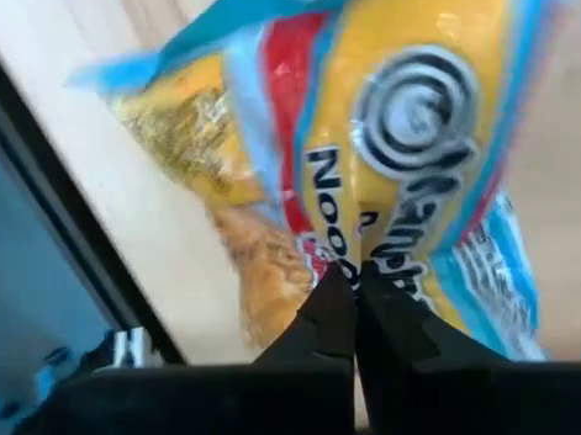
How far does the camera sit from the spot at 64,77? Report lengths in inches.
~7.3 in

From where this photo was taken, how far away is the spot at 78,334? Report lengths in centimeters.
~137.6 cm

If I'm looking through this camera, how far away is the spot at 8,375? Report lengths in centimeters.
~156.7 cm

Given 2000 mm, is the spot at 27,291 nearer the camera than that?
yep

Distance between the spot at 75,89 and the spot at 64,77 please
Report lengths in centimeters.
~0.7 cm

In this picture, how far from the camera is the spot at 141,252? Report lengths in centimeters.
~21.5 cm

